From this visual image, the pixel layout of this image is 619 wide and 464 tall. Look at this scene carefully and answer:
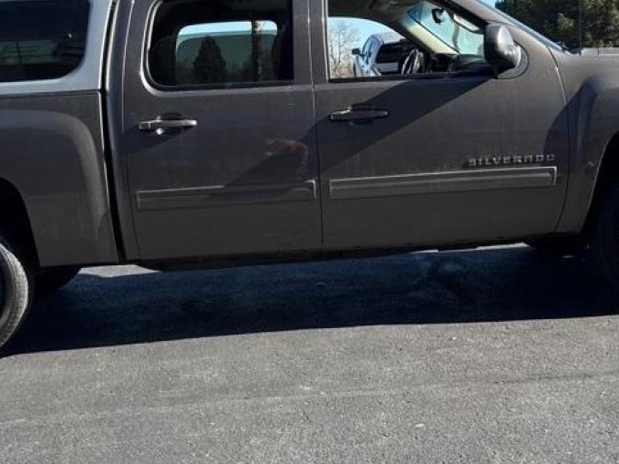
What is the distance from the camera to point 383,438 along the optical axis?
367 cm

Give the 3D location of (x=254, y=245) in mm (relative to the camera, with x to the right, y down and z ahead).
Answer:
(-311, 73, 4850)

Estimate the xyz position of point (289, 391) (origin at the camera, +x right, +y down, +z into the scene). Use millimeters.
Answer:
(-102, 772, 4252)

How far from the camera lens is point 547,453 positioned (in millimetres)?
3484

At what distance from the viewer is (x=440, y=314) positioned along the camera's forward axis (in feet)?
17.8

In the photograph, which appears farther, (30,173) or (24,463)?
(30,173)

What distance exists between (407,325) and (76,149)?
2.19 metres

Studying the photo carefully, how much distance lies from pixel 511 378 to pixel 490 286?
1808 millimetres

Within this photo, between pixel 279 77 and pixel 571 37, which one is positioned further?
pixel 571 37

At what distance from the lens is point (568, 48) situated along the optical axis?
5.40 m

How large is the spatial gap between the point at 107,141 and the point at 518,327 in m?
2.57

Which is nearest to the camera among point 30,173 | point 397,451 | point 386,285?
point 397,451

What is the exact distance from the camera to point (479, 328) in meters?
5.11

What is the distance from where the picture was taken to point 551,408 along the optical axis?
3.91 metres

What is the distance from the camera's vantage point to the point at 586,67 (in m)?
4.92

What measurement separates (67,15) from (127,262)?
1.42m

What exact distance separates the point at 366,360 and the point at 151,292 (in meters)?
2.37

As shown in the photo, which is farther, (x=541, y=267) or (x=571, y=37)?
(x=571, y=37)

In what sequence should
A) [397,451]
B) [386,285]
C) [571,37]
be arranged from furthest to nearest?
1. [571,37]
2. [386,285]
3. [397,451]

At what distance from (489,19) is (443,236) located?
49.5 inches

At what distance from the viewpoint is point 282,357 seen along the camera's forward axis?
4753 mm

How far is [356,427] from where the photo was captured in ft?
12.5

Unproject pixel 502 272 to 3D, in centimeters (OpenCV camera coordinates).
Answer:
(141, 29, 647)
